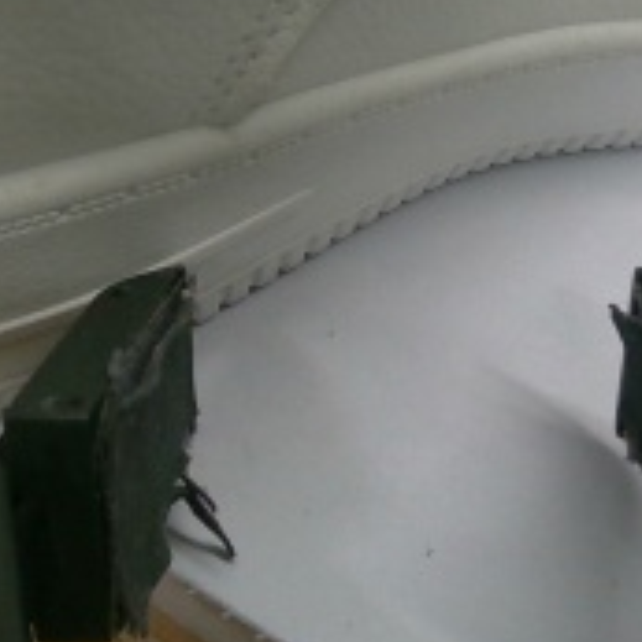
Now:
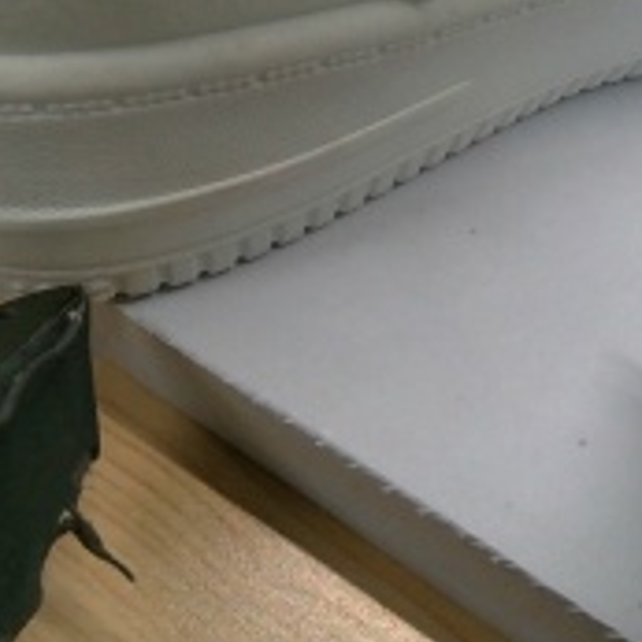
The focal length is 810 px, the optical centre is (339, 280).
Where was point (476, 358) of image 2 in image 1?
[325, 467]
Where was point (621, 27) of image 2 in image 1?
[465, 125]
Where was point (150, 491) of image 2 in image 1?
hidden
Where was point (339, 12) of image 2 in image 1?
[142, 144]
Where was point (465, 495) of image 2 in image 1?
[304, 616]
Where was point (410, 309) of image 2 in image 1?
[259, 420]
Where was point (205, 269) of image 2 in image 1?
hidden
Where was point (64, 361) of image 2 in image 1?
on the gripper
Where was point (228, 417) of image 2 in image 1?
hidden
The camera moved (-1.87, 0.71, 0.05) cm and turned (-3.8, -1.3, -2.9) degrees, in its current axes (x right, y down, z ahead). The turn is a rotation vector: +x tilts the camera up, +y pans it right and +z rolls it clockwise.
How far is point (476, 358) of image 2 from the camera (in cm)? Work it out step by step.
Match in image 1: (325, 467)
Lens distortion: small
With the camera's turn undone = (325, 467) rotated by (3.8, 1.3, 2.9) degrees = (335, 411)
Parallax in x = 335 - 476 = -141 px
Pixels from centre = 335 - 339 = -4 px
Depth = (focal length · move right - pixels from centre · move ahead) / parallax = (810 · (-1.87) - (-4) · 0.05) / (-141) = (-1514.7 - (-0.2)) / (-141) = -1514.5 / (-141) = 10.7 cm
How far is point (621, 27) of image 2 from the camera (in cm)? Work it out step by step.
Match in image 1: (465, 125)
Lens distortion: small
With the camera's turn undone = (465, 125) rotated by (3.8, 1.3, 2.9) degrees = (495, 75)
Parallax in x = 495 - 621 = -126 px
Pixels from centre = 495 - 339 = 156 px
Depth = (focal length · move right - pixels from centre · move ahead) / parallax = (810 · (-1.87) - 156 · 0.05) / (-126) = (-1514.7 - 7.8) / (-126) = -1522.5 / (-126) = 12.1 cm
